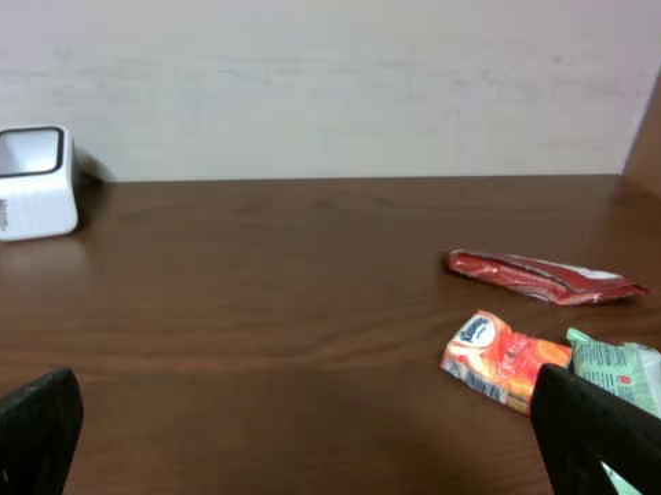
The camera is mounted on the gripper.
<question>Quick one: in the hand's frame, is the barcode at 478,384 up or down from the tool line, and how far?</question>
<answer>14.3 cm down</answer>
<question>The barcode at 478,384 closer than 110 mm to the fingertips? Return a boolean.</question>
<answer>false</answer>
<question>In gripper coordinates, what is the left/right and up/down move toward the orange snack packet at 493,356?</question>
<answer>13.1 cm to the right, 12.6 cm down</answer>
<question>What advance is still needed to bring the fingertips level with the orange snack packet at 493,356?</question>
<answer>around 17.6 cm</answer>
